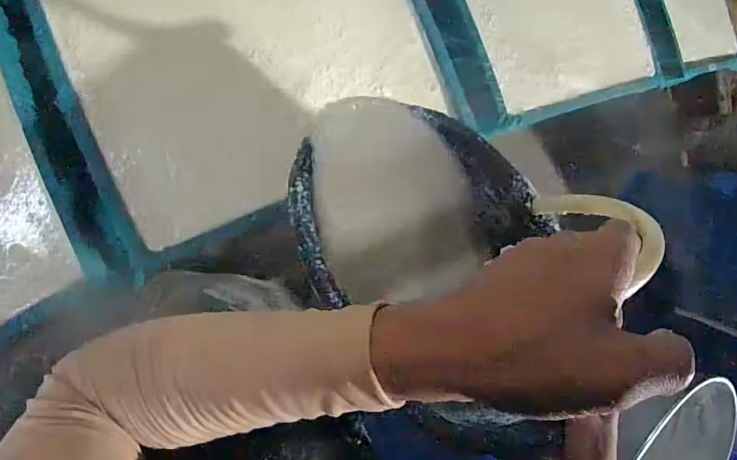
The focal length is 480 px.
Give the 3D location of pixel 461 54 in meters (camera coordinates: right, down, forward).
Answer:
(0.146, -0.264, 0.677)

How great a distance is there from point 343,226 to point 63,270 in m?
0.357

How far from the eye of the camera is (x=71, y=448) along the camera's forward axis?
6.82 inches

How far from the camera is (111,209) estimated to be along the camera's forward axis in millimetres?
523

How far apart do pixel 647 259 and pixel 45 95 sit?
24.53 inches

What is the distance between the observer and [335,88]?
62.0cm

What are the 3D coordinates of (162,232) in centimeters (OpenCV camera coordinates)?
(-25.2, -0.1, 55.1)

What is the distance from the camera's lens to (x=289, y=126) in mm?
602

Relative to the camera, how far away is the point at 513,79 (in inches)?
28.07

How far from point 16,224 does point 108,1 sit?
312mm

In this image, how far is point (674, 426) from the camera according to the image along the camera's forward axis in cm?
134.1

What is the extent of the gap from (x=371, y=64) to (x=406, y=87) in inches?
2.30

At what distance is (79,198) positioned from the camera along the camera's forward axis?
50.4cm

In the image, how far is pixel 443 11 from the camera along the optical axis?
666mm

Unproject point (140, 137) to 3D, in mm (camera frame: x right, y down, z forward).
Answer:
(-269, -120, 526)

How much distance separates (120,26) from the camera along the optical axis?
50.5 centimetres
